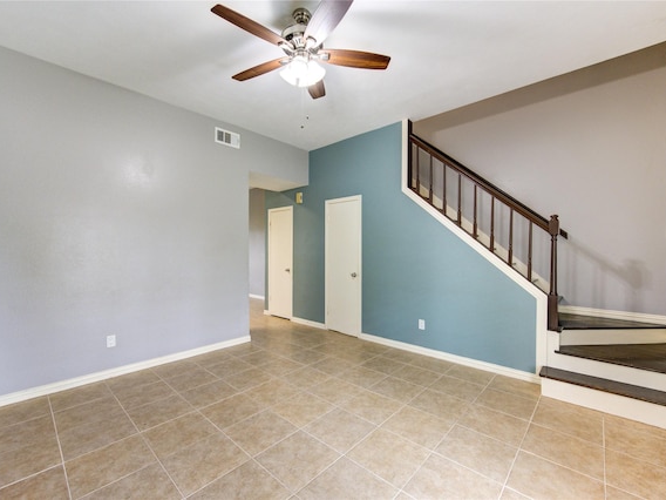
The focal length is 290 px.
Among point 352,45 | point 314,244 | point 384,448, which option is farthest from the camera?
point 314,244

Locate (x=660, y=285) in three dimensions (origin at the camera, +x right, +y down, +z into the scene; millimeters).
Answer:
(3402, 371, 3062)

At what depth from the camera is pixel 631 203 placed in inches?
125

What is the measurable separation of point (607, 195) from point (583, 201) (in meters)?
0.21

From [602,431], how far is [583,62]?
309cm

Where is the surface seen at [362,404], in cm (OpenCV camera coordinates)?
(25, 133, 249)

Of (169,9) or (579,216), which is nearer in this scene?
(169,9)

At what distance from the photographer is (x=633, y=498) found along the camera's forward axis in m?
1.57

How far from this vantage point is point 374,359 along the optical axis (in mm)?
3503

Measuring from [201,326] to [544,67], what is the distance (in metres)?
4.62

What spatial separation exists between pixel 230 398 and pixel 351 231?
2757mm

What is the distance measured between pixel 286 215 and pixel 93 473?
4244 millimetres

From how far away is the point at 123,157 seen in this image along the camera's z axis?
301cm

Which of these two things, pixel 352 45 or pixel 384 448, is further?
pixel 352 45

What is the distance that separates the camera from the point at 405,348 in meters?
3.86

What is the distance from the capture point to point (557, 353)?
2.78 m

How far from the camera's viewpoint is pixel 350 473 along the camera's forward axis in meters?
1.70

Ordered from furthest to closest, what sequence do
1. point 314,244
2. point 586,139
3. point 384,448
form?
point 314,244 → point 586,139 → point 384,448

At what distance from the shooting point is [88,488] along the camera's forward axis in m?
1.56

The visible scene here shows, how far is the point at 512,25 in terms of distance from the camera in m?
2.18

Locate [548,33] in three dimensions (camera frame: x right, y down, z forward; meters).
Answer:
(1.67, -1.69, 2.28)

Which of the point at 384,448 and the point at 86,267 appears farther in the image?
the point at 86,267

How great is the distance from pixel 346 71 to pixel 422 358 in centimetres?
329
